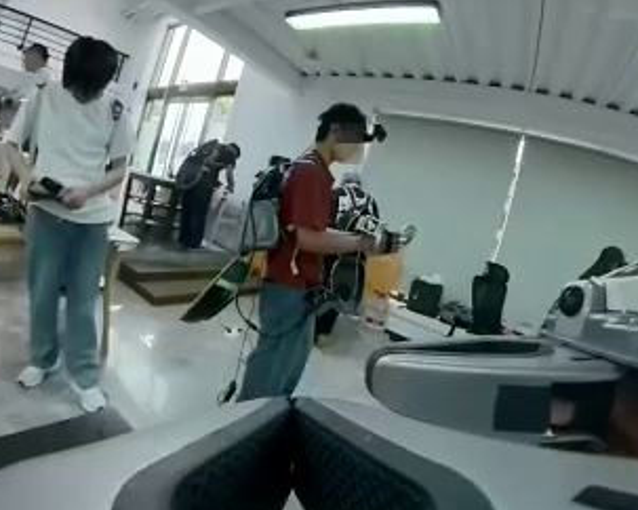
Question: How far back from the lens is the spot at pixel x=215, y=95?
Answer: 507.6cm

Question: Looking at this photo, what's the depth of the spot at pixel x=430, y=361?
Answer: 13.3cm

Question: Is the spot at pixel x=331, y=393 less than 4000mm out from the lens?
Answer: yes

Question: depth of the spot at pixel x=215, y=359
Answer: 212.4cm

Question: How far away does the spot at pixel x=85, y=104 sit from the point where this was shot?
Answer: 100.5cm

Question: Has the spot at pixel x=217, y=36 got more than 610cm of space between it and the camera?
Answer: no

